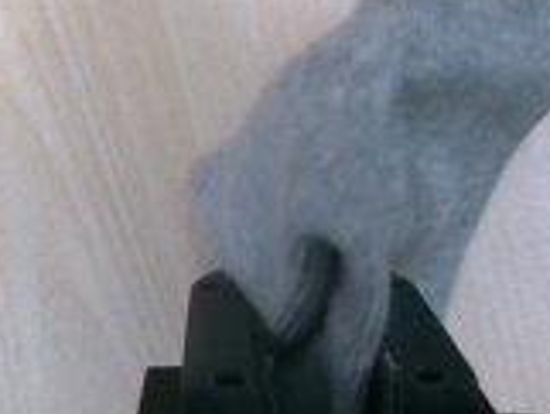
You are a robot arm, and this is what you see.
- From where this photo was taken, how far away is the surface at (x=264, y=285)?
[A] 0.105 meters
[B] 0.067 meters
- A
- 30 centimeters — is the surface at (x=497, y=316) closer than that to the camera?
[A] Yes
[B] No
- A
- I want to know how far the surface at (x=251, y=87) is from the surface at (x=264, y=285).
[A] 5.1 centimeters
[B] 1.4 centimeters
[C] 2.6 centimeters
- A
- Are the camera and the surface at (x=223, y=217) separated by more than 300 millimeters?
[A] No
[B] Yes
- A
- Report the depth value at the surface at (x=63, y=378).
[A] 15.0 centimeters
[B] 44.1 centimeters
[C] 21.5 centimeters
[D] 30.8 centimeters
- A
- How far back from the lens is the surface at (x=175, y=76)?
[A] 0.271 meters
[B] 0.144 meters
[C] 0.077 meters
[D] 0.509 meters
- B
